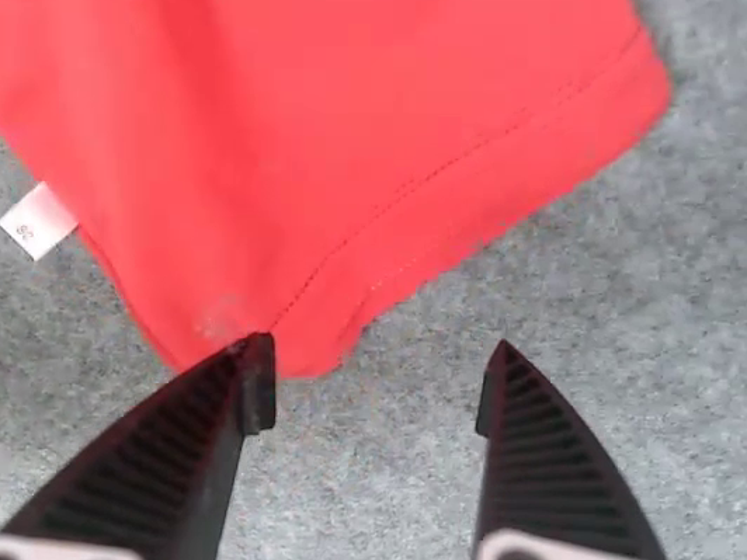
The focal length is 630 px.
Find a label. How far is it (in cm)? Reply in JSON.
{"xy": [35, 222], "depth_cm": 18.8}
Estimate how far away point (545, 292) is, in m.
0.199
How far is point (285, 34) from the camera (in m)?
0.160
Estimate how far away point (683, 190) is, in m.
0.184
